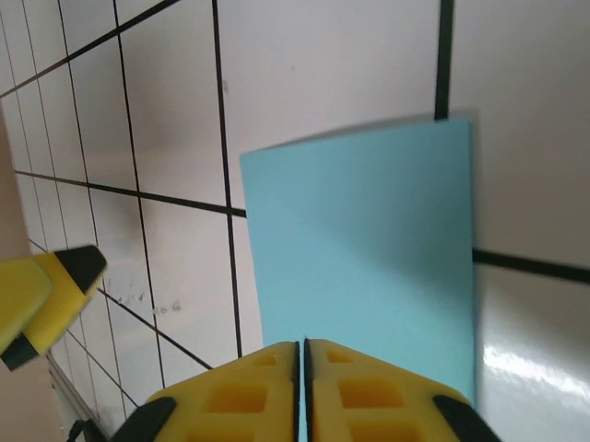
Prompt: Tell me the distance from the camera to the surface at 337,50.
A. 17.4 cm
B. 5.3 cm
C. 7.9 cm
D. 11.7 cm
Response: D. 11.7 cm

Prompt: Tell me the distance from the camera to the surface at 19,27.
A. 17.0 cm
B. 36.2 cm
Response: B. 36.2 cm

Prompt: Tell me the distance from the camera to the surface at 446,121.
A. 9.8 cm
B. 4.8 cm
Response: A. 9.8 cm

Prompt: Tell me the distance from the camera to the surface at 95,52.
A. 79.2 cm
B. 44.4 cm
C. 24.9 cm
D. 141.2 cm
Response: C. 24.9 cm

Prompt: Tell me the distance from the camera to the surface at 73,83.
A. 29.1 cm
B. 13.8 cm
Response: A. 29.1 cm

